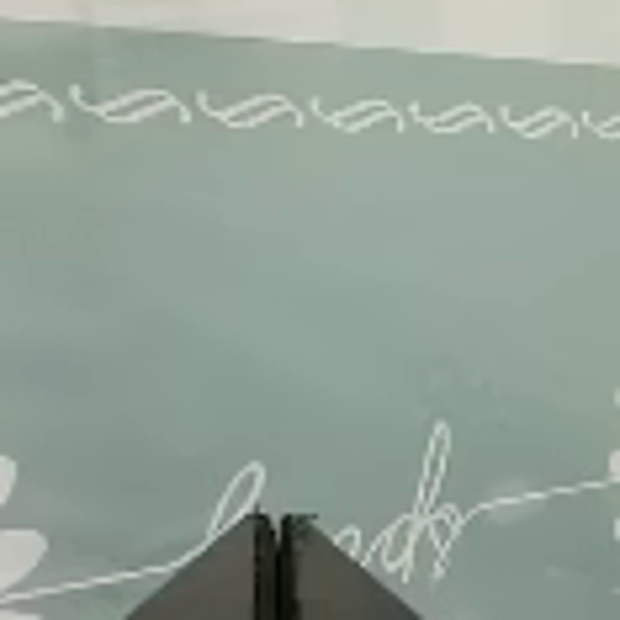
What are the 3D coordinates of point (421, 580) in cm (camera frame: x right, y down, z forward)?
(3.2, 7.7, 35.9)

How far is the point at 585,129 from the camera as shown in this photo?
40.6 cm

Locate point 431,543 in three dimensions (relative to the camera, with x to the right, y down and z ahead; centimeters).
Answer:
(3.5, 6.7, 36.2)

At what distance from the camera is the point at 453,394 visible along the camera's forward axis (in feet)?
1.211

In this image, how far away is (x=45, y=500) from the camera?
0.294 metres

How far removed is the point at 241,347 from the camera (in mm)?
327

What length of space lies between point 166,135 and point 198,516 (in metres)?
0.096

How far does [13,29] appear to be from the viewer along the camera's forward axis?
0.968 feet

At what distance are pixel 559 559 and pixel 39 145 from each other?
20.4cm

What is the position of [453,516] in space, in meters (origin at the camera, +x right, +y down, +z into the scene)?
(0.041, 0.060, 0.367)

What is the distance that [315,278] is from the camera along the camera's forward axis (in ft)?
1.123

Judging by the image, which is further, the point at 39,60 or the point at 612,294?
the point at 612,294

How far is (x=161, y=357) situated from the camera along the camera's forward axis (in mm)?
314

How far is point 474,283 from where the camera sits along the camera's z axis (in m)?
0.376

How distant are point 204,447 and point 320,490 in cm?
3.8

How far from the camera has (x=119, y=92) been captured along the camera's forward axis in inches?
12.22

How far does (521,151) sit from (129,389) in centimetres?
15.1

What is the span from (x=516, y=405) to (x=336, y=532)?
76mm

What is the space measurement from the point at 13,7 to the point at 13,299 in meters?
0.067

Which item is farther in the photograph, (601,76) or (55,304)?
(601,76)

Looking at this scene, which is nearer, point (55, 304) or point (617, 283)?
point (55, 304)
